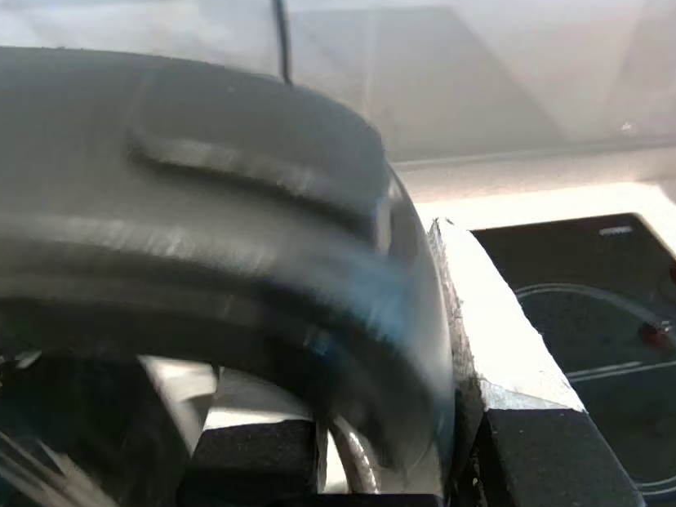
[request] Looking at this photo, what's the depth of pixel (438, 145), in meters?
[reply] 0.549 m.
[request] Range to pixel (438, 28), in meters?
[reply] Somewhere near 0.467 m.
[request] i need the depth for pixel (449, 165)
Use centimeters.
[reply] That's 55.5 cm.
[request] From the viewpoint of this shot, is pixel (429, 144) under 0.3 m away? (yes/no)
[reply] no
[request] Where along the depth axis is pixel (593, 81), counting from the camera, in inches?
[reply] Close to 21.6 in.
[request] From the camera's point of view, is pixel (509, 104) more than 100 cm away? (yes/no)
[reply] no
